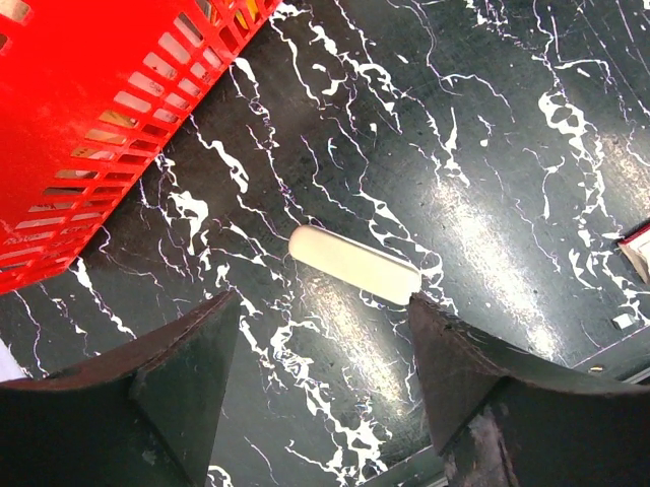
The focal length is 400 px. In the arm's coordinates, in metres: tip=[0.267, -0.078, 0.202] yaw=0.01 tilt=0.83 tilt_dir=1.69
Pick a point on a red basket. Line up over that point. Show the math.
Red basket: at (103, 78)
Going straight down, the gripper lands at: (346, 264)
Gap right in the picture ≈ -0.133 m
Gap up in the picture ≈ 0.108 m
Picture right, in the arm's axes = (cos(yaw), sin(yaw)) = (cos(0.01), sin(0.01)) = (1.000, 0.010)
Picture up, in the arm's axes = (-sin(yaw), cos(yaw)) = (-0.010, 1.000)
Move = gap right * picture right + gap up * picture up = -0.133 * (1.000, 0.010) + 0.108 * (-0.010, 1.000) = (-0.134, 0.107) m
New position = tip + move = (0.267, -0.078) + (-0.134, 0.107) = (0.133, 0.029) m
Distance to move = sqrt((-0.134)^2 + 0.107^2) = 0.171 m
Already lined up (within 0.02 m)? 0.171 >= 0.02, so no
